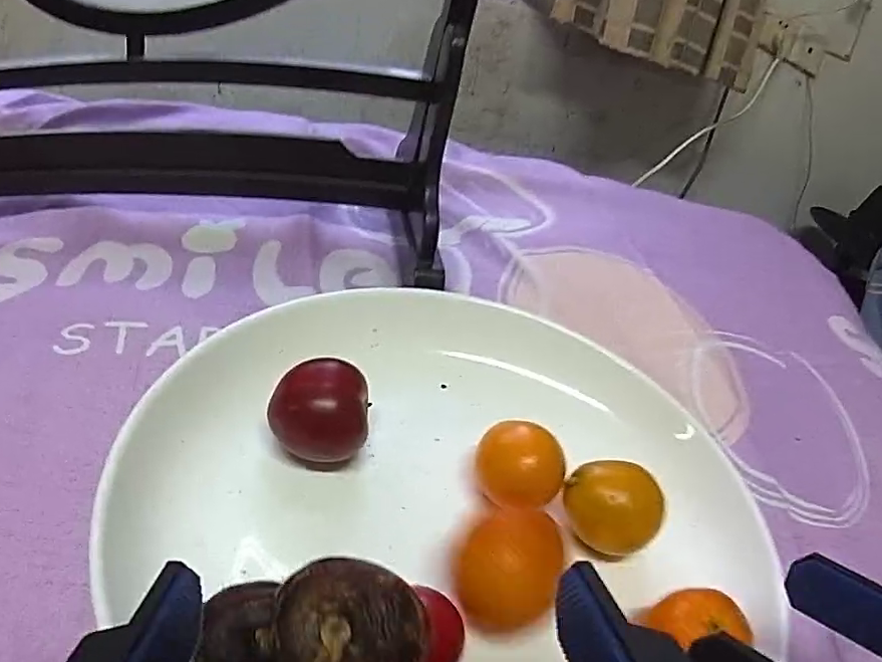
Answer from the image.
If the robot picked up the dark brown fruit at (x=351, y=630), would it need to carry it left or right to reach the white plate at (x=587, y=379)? right
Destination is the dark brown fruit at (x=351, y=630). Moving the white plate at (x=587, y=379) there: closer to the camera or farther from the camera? closer
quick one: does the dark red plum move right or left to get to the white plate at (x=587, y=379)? right
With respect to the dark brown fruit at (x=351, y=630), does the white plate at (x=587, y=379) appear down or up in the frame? up
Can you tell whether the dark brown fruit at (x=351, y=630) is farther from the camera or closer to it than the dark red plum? closer
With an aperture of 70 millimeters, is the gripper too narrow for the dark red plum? no
